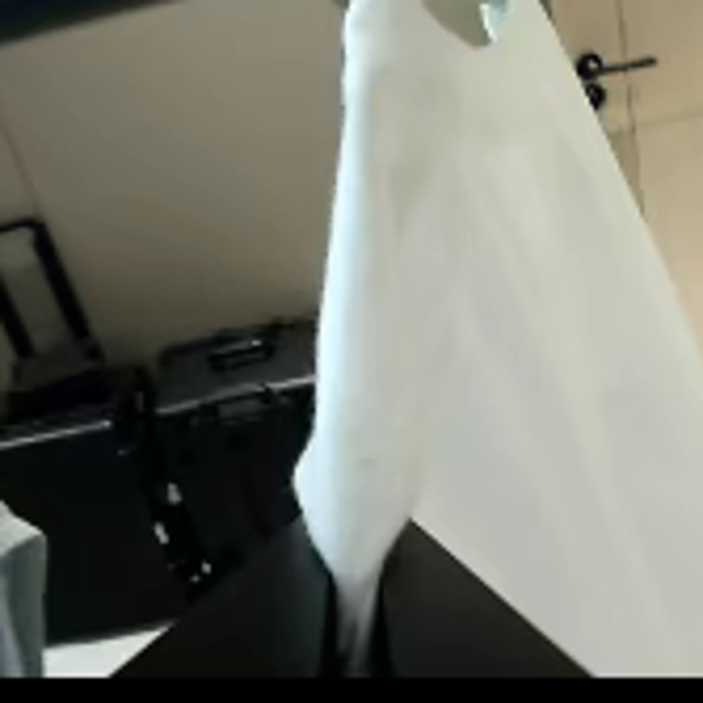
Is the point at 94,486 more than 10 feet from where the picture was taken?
no

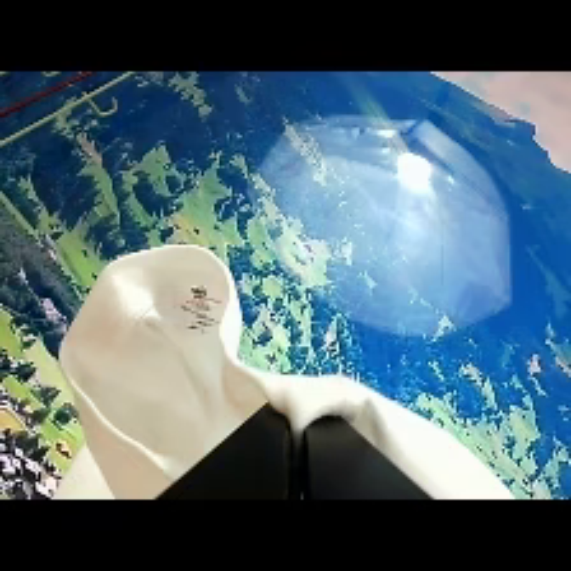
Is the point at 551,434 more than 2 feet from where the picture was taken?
no

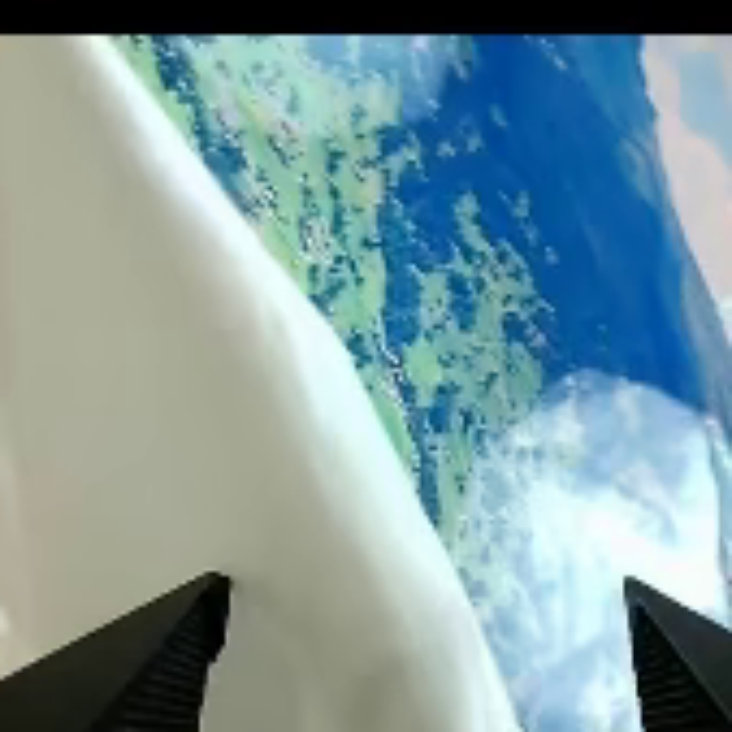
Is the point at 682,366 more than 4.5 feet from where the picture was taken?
no

